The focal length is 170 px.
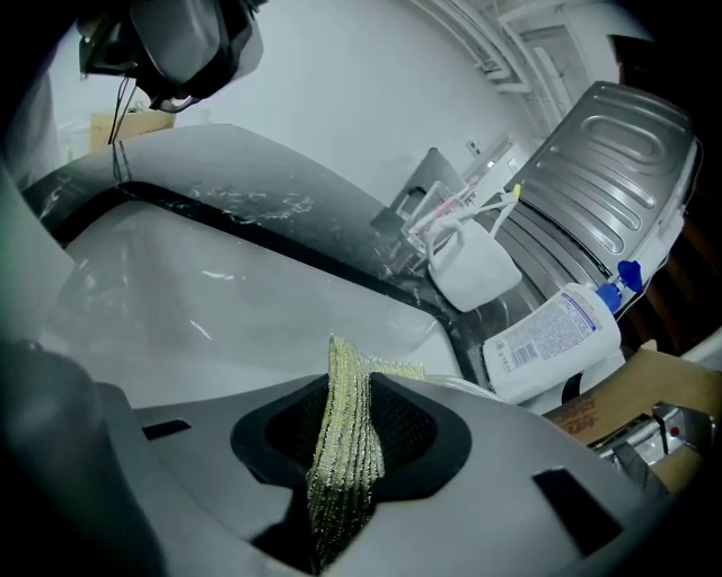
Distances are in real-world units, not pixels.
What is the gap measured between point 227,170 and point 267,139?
0.223 metres

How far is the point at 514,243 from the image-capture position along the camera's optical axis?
1.367ft

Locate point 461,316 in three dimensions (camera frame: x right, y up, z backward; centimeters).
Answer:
(13.3, -3.7, -20.1)

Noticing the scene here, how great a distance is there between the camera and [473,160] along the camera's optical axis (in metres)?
1.487

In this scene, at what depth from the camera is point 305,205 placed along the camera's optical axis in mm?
138

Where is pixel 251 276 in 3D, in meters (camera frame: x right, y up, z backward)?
(-0.076, 0.008, -0.107)

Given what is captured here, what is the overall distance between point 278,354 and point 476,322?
0.839 ft

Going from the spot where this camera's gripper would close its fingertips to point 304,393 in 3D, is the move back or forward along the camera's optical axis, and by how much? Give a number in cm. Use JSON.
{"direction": "back", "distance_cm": 3.1}

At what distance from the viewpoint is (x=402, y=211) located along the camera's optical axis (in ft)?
5.650

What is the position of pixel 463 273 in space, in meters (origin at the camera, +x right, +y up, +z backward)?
(0.119, 0.017, -0.179)

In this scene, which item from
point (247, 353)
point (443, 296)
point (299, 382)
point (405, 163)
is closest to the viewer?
point (299, 382)

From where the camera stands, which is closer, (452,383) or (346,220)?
(452,383)

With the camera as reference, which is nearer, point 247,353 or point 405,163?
point 247,353

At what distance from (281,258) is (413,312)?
13.3cm

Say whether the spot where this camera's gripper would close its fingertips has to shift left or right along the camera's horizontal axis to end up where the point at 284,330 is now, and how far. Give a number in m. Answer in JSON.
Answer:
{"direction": "left", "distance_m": 0.054}

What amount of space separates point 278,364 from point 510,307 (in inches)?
21.96

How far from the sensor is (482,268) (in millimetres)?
165

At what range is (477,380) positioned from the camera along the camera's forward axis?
137mm

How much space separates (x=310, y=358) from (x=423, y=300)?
0.394 feet

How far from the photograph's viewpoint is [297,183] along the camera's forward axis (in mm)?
162

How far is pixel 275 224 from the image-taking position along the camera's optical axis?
100 mm

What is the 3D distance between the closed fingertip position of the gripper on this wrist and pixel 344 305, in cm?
5.2

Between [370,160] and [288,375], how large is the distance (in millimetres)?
1914

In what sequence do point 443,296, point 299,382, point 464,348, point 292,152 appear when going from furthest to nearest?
point 292,152 > point 443,296 > point 464,348 > point 299,382

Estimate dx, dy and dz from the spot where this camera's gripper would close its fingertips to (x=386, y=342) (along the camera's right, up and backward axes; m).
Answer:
(0.035, -0.006, -0.071)

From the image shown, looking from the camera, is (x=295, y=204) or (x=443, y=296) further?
(x=443, y=296)

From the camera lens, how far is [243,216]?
3.40 inches
